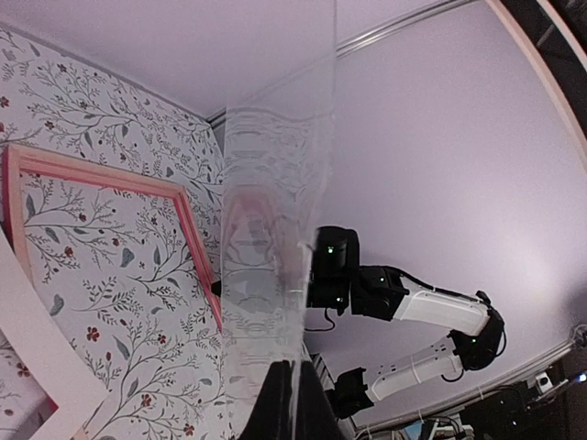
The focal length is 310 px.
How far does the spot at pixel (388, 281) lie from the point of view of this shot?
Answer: ~45.5 cm.
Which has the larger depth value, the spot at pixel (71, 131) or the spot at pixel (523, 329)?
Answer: The spot at pixel (523, 329).
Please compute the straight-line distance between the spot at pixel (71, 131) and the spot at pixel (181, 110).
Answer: ~37.8 cm.
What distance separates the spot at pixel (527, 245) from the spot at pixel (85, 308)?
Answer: ~91.8 cm.
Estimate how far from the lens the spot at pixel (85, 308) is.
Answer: ~27.4 cm.
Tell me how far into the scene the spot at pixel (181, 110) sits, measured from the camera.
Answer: ~69.6 cm.
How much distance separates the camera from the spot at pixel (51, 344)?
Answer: ~21.7 cm.
